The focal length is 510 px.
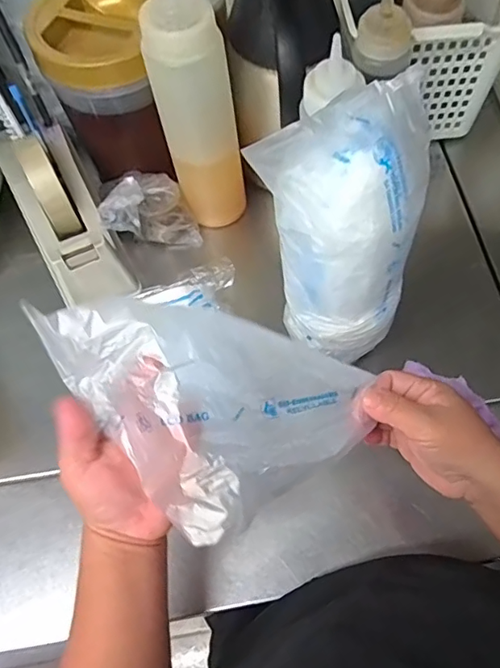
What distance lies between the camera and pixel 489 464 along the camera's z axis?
31.5cm

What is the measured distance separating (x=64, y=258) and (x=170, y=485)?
0.960ft

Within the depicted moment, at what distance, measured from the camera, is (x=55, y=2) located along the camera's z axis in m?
0.588

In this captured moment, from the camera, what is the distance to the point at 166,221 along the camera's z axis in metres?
0.595

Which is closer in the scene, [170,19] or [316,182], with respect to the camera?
[316,182]

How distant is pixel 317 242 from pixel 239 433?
0.448 ft

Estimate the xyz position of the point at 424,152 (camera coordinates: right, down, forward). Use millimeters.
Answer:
(115, -115, 342)

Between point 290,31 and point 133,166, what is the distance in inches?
9.12

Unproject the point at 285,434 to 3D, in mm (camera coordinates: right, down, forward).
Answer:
(23, 65, 314)

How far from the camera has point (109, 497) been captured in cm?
31.6

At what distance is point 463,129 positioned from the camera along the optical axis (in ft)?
2.161

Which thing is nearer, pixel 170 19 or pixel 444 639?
pixel 444 639

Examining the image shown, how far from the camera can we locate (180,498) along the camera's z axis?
11.73 inches

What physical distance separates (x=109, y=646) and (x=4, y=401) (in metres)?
0.363

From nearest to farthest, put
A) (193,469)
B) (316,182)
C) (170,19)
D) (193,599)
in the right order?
(193,469) < (316,182) < (193,599) < (170,19)

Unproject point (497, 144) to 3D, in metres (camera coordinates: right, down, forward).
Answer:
(0.335, -0.248, 0.697)

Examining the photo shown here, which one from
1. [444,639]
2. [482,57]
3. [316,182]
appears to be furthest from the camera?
[482,57]

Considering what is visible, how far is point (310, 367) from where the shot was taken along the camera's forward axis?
1.126ft

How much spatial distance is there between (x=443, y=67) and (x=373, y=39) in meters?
0.128

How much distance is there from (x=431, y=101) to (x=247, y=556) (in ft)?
1.793

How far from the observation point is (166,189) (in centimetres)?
59.5

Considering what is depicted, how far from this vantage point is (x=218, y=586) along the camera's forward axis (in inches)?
16.68

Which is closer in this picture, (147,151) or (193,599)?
(193,599)
